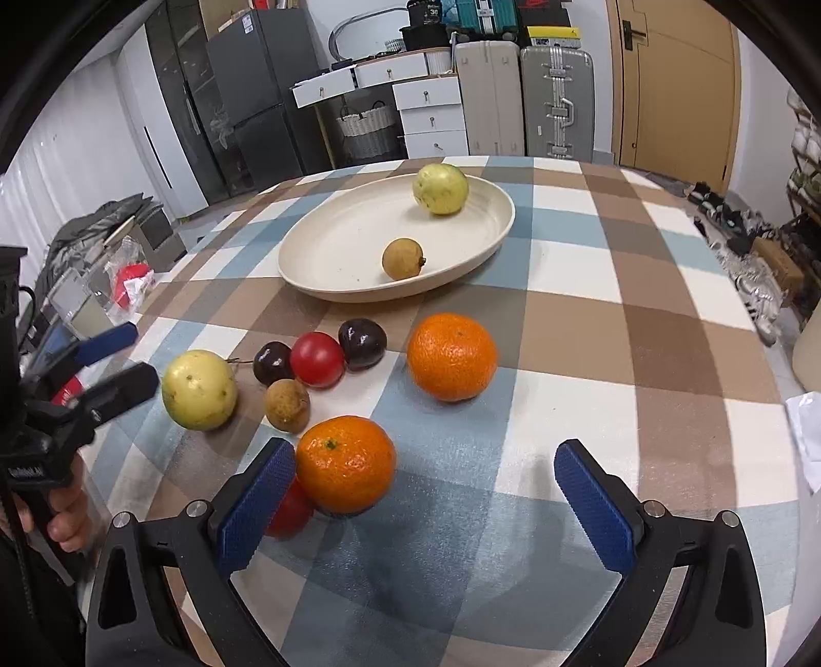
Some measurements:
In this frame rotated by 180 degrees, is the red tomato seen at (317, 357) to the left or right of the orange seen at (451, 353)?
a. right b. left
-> a
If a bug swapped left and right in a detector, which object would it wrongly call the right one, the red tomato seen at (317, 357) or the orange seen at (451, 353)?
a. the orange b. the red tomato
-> b
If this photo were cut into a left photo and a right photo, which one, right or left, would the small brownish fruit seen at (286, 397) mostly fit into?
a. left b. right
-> a
